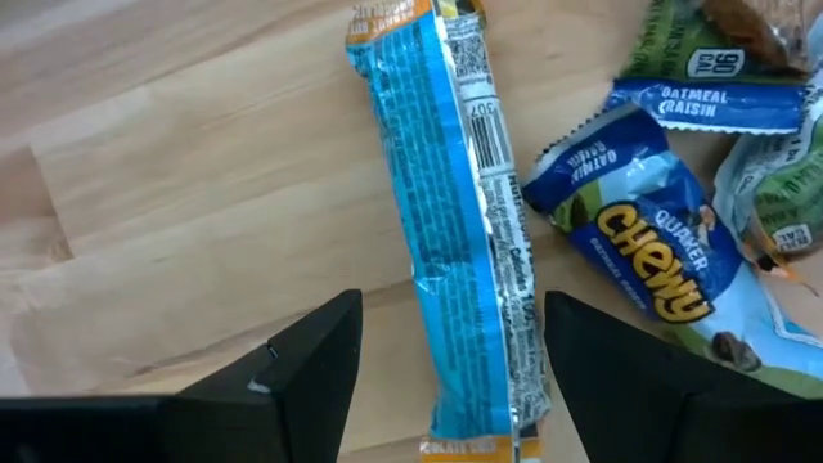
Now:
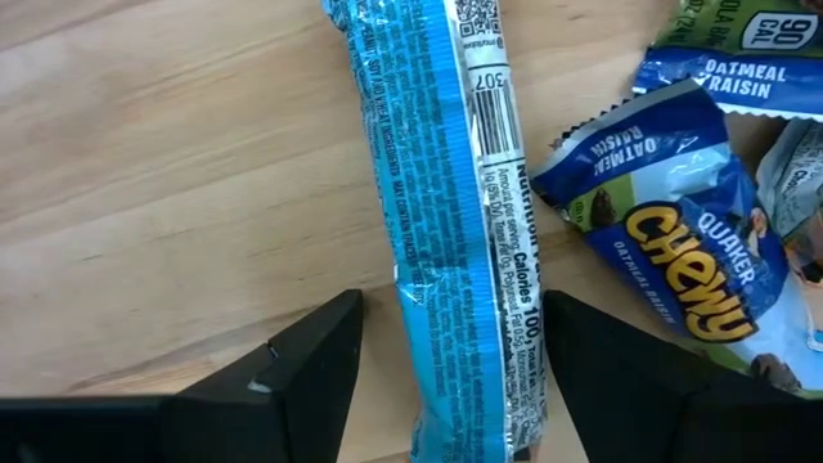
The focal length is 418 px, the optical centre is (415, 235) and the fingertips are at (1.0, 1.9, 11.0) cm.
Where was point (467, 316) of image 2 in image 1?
[473, 303]
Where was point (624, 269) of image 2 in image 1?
[601, 262]
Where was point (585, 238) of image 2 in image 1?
[568, 238]
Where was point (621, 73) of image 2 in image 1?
[594, 101]
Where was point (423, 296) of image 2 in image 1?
[435, 287]
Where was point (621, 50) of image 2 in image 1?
[592, 82]
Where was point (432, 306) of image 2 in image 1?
[443, 294]
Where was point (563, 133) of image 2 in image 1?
[544, 149]
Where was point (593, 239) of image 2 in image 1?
[574, 238]
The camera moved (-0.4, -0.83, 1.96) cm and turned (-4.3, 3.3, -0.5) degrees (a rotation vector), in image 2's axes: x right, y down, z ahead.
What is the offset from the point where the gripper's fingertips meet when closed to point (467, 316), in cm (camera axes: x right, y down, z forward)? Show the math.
Match in image 1: (473, 303)
Lens distortion: small
With the camera's turn undone = (473, 303) rotated by (4.3, -3.3, 0.5) degrees = (448, 271)
Shift in y = 271 − 316 = -45 px
Pixels from centre = 271 − 235 = 36 px
Depth = (focal length × move down − pixels from centre × move ahead) ÷ shift = (418 × (-0.83) − 36 × 1.96) ÷ (-45) = (-346.94 − 70.56) ÷ (-45) = -417.5 ÷ (-45) = 9.3 cm
Right of the camera = (x − centre x) × depth ÷ focal length = (467 − 415) × 9.3 ÷ 418 = 1.2 cm
Down from the camera = (y − centre y) × depth ÷ focal length = (316 − 235) × 9.3 ÷ 418 = 1.8 cm
From the fingertips = (right, down, depth) − fingertips = (1.2, 1.8, 9.3) − (1.0, 1.9, 11.0) = (0.2, -0.1, -1.7) cm
Between the fingers? yes
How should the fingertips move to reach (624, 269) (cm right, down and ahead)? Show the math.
Match in image 1: (601, 262)
Lens distortion: small
With the camera's turn undone = (601, 262) rotated by (4.3, -3.3, 0.5) degrees = (572, 232)
Shift in x = 572 − 624 = -52 px
Pixels from centre = 572 − 415 = 157 px
Depth = (focal length × move right − pixels from centre × move ahead) ÷ shift = (418 × (-0.4) − 157 × 1.96) ÷ (-52) = (-167.2 − 307.72) ÷ (-52) = -474.92 ÷ (-52) = 9.1 cm
Right of the camera = (x − centre x) × depth ÷ focal length = (624 − 415) × 9.1 ÷ 418 = 4.5 cm
Down from the camera = (y − centre y) × depth ÷ focal length = (269 − 235) × 9.1 ÷ 418 = 0.7 cm
From the fingertips = (right, down, depth) − fingertips = (4.5, 0.7, 9.1) − (1.0, 1.9, 11.0) = (3.5, -1.2, -1.9) cm
Between the fingers? maybe
